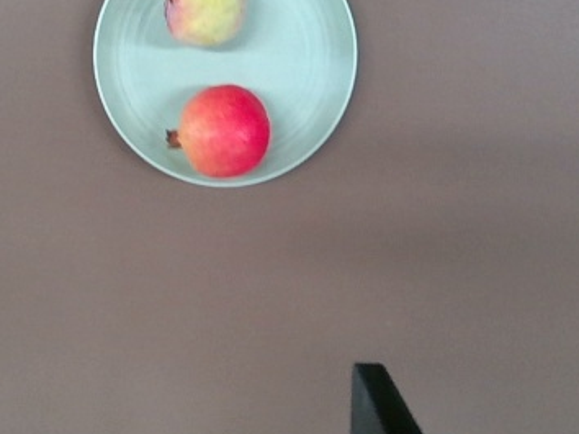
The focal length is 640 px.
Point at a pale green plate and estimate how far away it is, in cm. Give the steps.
Position in the image: (295, 53)
Opposite edges: (94, 54), (355, 54)
Size in the image = 355 - 94 = 261 px
Actual size ≈ 22.6 cm
Depth = focal length × actual size / size in the image = 640 × 22.6 / 261 = 55.4 cm
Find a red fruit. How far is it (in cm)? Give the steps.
Position in the image: (221, 135)
Opposite edges: (198, 169), (251, 92)
Size in the image = √((251 - 198)² + (169 - 92)²) = 93 px
Actual size ≈ 7.9 cm
Depth = focal length × actual size / size in the image = 640 × 7.9 / 93 = 54.4 cm
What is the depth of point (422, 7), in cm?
55.8
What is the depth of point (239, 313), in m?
0.62
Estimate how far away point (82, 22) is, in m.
0.56
